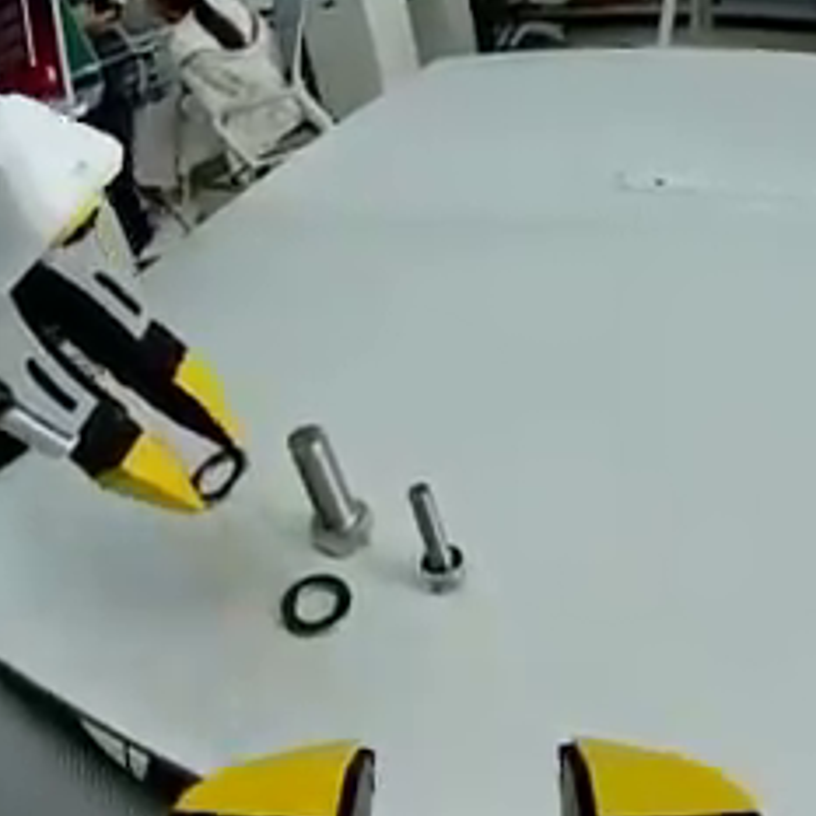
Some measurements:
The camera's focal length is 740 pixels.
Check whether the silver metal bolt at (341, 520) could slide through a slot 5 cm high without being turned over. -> no
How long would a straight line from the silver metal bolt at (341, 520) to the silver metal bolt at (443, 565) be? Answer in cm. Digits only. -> 6.0
